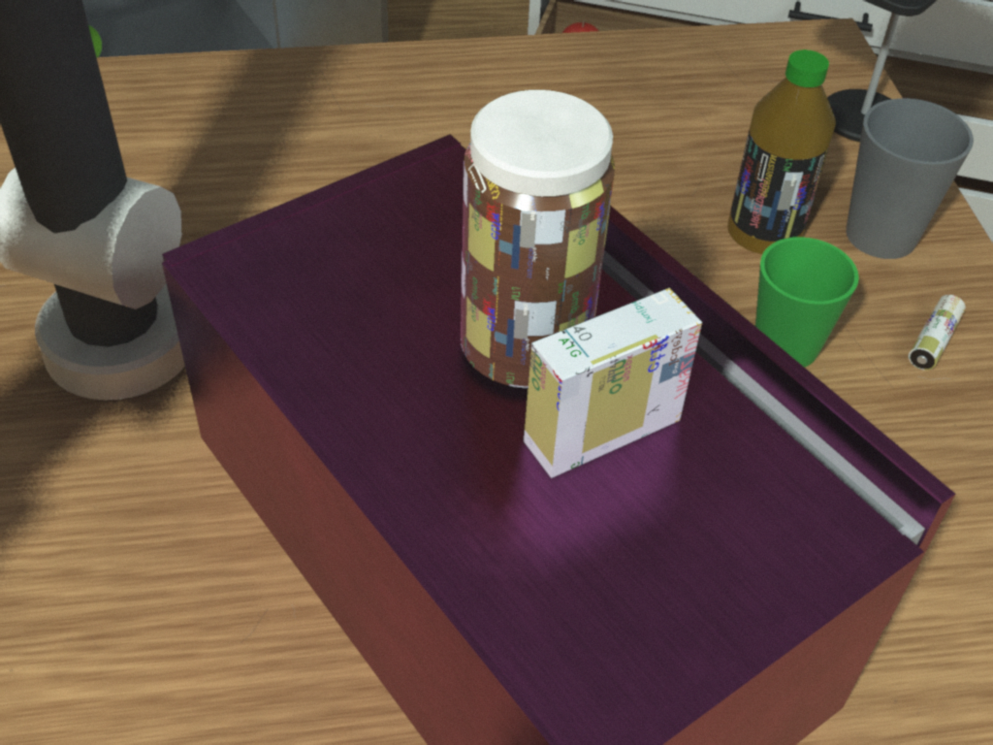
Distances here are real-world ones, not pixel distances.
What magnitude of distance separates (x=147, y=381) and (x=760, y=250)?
1.633ft

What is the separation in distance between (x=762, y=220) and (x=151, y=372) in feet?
1.608

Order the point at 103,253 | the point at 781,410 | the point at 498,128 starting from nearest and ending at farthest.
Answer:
the point at 498,128 < the point at 781,410 < the point at 103,253

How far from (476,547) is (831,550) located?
178mm

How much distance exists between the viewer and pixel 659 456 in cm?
65.4

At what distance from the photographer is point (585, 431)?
62.7cm

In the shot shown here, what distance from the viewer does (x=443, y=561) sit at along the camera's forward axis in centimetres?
60.5

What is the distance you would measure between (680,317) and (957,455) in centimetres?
36.6

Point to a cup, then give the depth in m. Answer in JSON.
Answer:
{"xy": [900, 182], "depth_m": 0.949}

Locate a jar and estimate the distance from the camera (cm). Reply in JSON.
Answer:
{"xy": [531, 226], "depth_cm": 59.0}

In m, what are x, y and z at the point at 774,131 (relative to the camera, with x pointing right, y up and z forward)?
(0.211, 0.183, 0.933)

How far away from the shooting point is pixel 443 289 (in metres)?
0.734

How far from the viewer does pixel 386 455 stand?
648 millimetres

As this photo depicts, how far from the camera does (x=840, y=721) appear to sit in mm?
737

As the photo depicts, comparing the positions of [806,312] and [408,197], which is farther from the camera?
[806,312]

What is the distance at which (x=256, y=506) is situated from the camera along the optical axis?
0.815m

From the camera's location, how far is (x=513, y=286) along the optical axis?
621 mm

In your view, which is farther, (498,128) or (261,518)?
(261,518)

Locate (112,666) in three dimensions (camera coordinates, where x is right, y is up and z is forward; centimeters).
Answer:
(-23.2, -17.8, 74.4)
